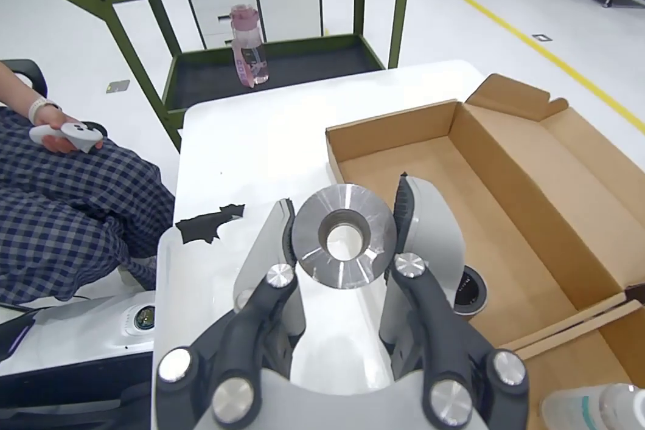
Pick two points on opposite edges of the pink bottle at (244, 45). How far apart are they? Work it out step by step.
True size ≈ 8.9 cm
Endpoints: (231, 48), (263, 43)
Size in the image = √((263 - 231)² + (48 - 43)²) = 32 px
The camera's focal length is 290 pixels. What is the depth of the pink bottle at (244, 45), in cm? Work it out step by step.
Distance = focal length · true size / size in the image = 290 · 8.9 / 32 = 80.7 cm
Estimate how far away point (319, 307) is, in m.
0.328
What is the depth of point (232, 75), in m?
0.925
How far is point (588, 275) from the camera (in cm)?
28.6
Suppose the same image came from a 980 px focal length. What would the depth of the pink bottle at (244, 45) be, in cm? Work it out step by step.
Distance = focal length · true size / size in the image = 980 · 8.9 / 32 = 272.6 cm
